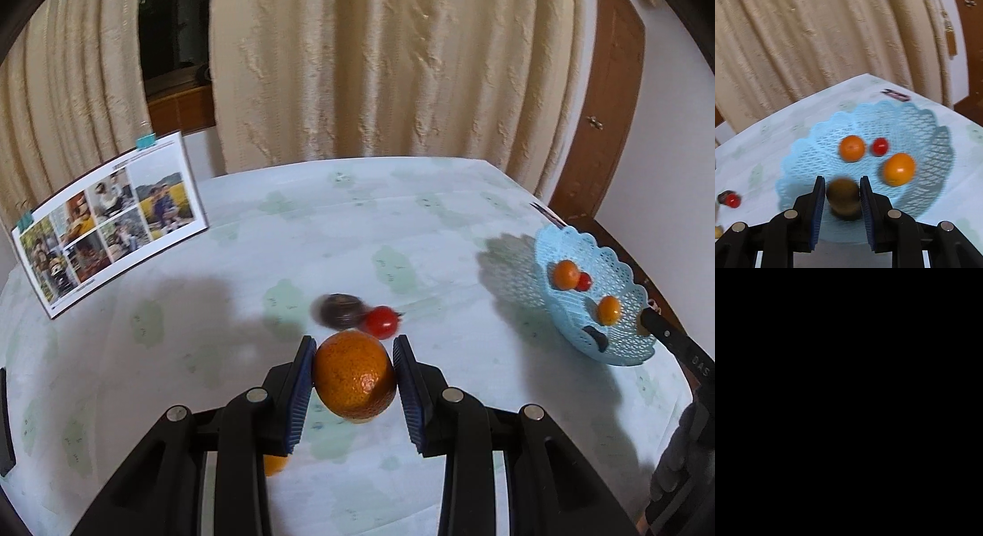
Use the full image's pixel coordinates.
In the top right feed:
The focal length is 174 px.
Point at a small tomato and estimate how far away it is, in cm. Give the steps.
Pixel: (880, 147)
Opposite edges: (873, 155), (886, 139)
Size in the image = sqrt((886 - 873)^2 + (155 - 139)^2) = 21 px
Physical size ≈ 2.9 cm
Depth = focal length * physical size / size in the image = 174 * 2.9 / 21 = 24.0 cm
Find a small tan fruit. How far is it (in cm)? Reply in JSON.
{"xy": [716, 232], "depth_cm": 21.3}
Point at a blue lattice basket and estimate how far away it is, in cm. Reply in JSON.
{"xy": [933, 134], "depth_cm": 19.0}
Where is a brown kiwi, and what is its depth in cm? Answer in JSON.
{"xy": [843, 199], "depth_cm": 11.0}
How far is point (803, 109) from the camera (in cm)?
50.9
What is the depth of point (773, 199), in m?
0.26
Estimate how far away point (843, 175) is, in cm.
24.5
